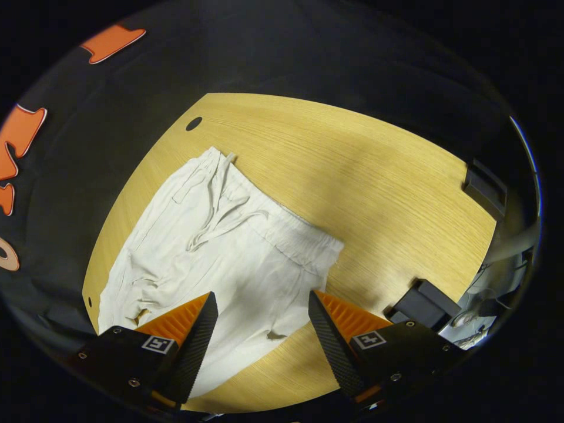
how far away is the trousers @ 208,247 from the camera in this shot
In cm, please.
Around 21cm.
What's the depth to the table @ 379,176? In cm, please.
18cm, roughly.
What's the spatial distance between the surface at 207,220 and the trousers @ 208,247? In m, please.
Looks like 0.04m.
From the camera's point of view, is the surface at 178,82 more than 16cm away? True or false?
True
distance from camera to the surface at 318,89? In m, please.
Roughly 0.51m.
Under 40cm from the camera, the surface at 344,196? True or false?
True
